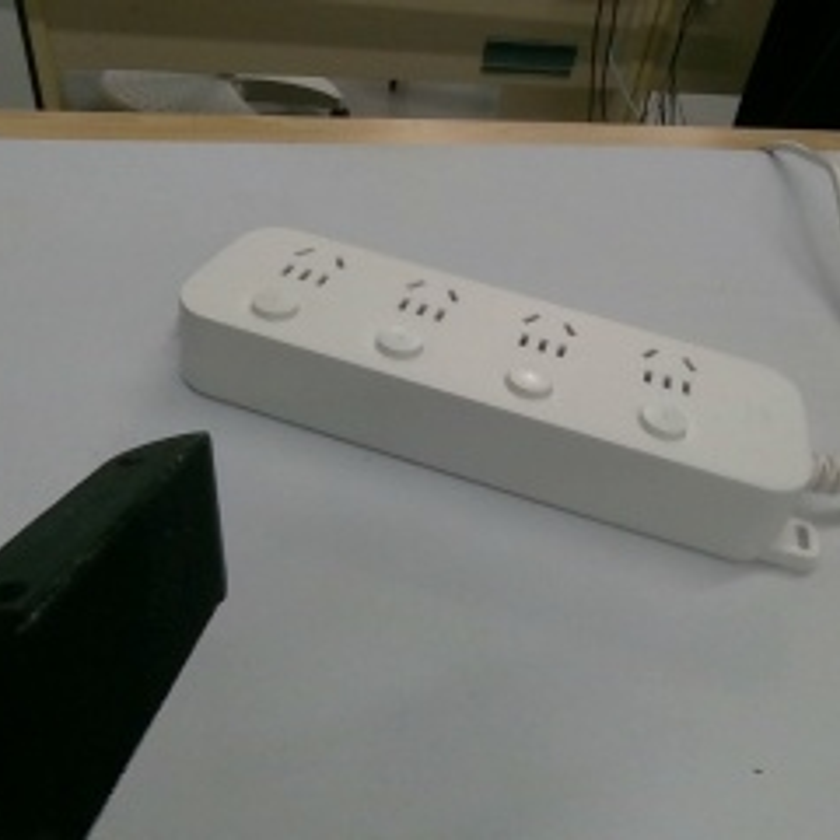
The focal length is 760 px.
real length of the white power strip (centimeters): 19.6
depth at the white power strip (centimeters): 22.7
